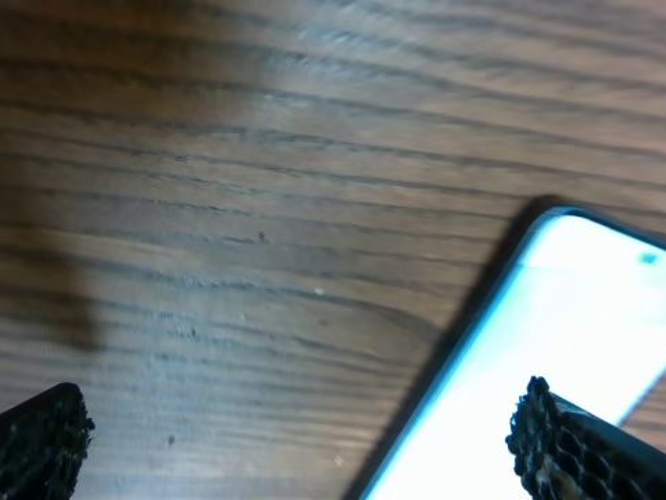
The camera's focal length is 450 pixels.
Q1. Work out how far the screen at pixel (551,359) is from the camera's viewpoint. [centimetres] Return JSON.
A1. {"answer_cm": 13.2}

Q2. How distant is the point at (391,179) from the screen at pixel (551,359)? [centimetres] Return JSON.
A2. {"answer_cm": 7.4}

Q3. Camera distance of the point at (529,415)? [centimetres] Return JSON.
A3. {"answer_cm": 9.8}

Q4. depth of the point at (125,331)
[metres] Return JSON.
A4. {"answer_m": 0.102}

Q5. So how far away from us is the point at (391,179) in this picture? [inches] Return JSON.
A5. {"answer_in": 4.0}

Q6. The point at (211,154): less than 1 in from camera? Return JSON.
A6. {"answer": false}

